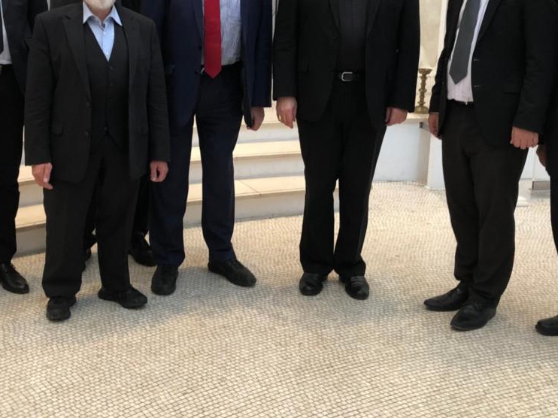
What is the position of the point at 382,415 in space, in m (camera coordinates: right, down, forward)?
(0.30, 0.59, 2.49)

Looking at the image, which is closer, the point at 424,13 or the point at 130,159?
the point at 130,159

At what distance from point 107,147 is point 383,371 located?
1196mm

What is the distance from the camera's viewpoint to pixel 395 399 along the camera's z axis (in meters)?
2.59

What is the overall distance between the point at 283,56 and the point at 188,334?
3.45ft

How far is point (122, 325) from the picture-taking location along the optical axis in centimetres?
299

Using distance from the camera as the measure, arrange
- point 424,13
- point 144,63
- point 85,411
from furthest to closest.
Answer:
point 424,13
point 144,63
point 85,411

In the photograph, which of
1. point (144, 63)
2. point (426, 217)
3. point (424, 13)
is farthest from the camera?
point (424, 13)

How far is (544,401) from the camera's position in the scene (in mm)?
2630

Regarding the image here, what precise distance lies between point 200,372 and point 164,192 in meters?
0.81

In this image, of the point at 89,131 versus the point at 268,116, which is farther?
the point at 268,116

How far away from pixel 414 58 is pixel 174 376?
1.41m

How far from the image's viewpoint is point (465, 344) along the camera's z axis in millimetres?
2980

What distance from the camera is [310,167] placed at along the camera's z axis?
3.23 m

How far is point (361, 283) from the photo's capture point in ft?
10.9

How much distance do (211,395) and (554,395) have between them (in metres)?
1.05

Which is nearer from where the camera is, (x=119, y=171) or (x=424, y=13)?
(x=119, y=171)

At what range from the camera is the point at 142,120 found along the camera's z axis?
2.93 meters

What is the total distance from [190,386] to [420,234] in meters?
1.78

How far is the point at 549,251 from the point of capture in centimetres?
394

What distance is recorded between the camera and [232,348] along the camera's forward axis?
9.39 feet

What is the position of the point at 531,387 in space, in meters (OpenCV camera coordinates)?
(0.78, 0.55, 2.71)

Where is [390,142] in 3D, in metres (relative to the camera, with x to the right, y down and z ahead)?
(0.64, -0.38, 4.89)
